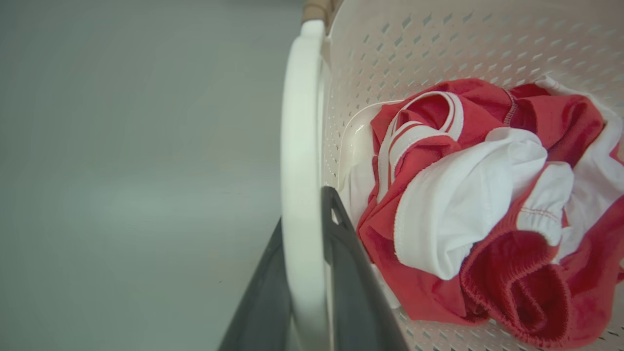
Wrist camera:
> Depth check: which is nearer the camera, the point at (167, 13) or the point at (116, 289)?
A. the point at (167, 13)
B. the point at (116, 289)
B
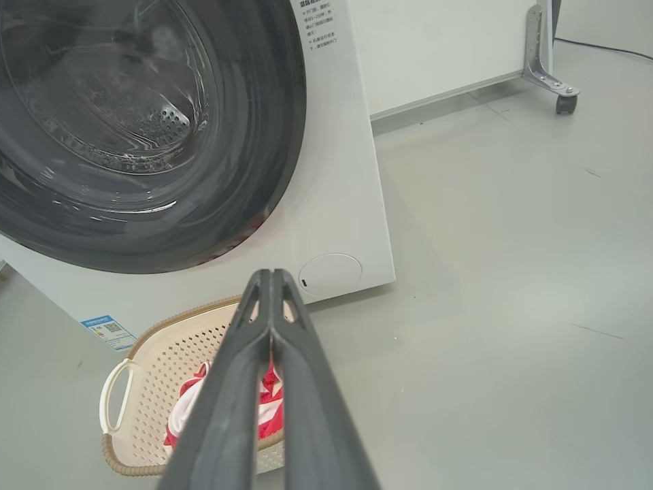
> Depth check: which is nearer the camera, the point at (41, 317) or the point at (374, 185)?
A. the point at (374, 185)
B. the point at (41, 317)
A
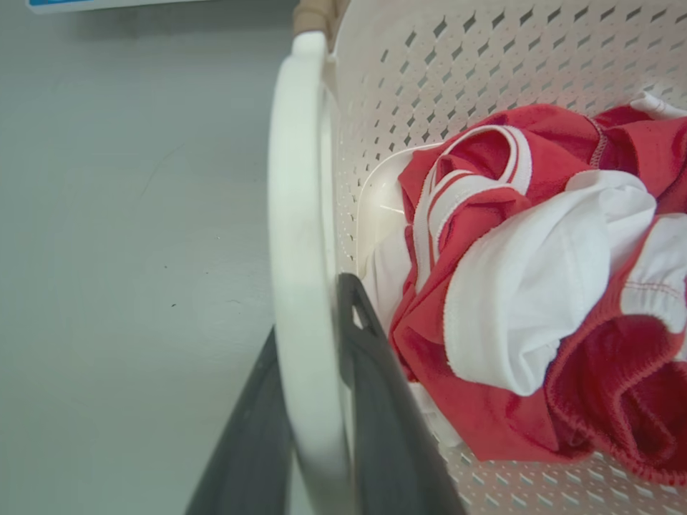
> Depth check: which is nearer the camera, the point at (81, 41) or the point at (547, 445)?
A. the point at (547, 445)
B. the point at (81, 41)
A
